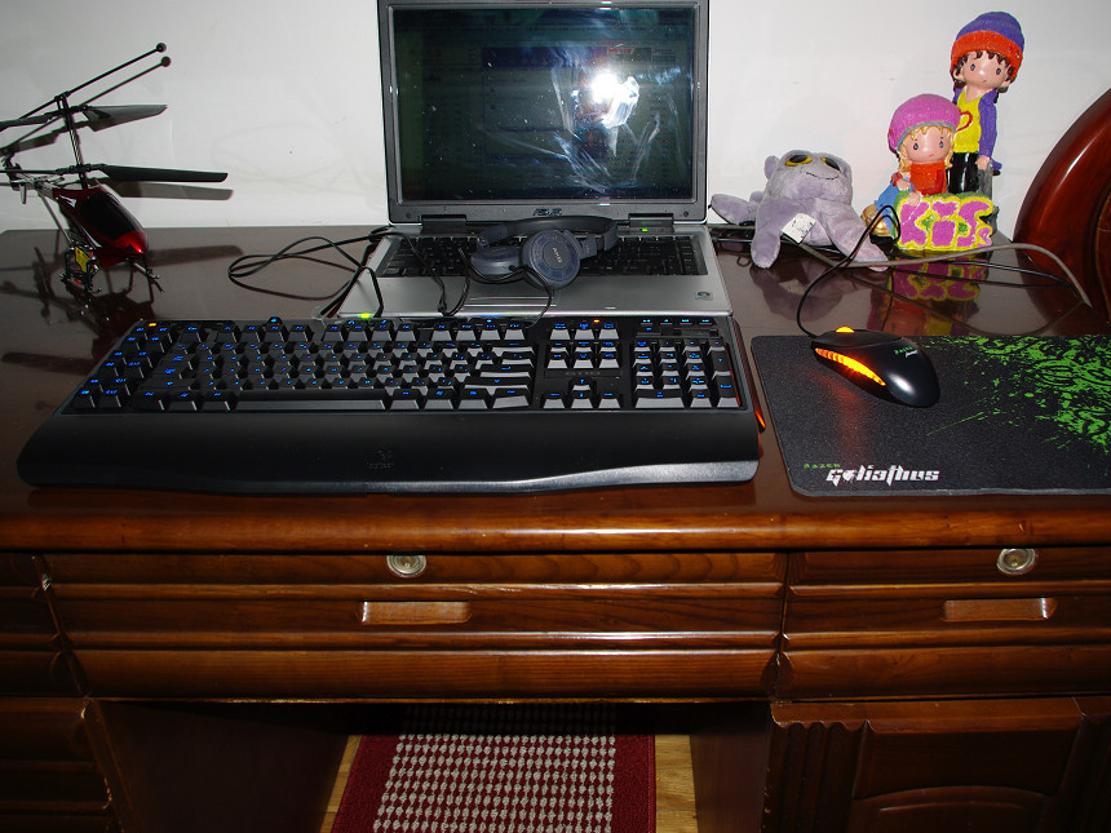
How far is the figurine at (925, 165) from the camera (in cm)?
104.8
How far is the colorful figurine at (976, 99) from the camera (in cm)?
103.3
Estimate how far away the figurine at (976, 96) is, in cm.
103.3
